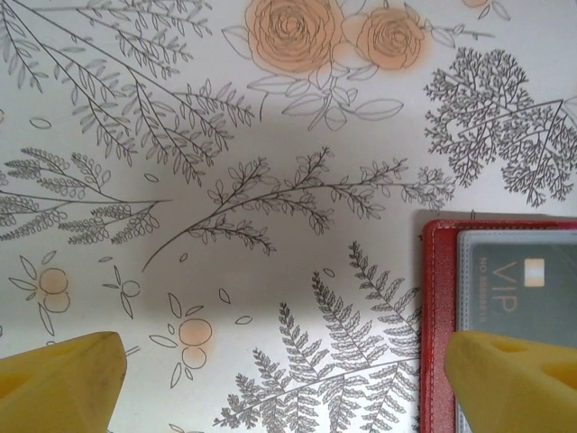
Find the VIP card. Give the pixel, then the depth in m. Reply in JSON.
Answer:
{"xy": [518, 280], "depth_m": 0.137}

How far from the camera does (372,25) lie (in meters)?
0.146

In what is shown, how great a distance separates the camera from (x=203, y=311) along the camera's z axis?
139 mm

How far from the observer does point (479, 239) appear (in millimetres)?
137

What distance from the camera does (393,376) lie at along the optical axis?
5.66 inches

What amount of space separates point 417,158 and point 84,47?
0.142 m

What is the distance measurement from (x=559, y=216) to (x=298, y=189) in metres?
0.114

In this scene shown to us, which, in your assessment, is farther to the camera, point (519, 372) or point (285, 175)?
point (285, 175)

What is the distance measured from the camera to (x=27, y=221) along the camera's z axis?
5.31 inches

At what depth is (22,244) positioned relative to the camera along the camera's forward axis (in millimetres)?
135

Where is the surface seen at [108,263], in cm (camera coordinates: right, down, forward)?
(-7.2, 1.8, 13.7)

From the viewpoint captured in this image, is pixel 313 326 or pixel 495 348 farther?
pixel 313 326

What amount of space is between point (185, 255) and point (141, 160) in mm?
41

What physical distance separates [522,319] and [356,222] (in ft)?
0.246

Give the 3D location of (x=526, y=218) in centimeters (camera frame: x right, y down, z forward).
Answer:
(10.1, 0.1, 14.9)

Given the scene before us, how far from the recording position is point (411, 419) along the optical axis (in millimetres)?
144

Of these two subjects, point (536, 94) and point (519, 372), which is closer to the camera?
point (519, 372)

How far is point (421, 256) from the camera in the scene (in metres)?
0.146
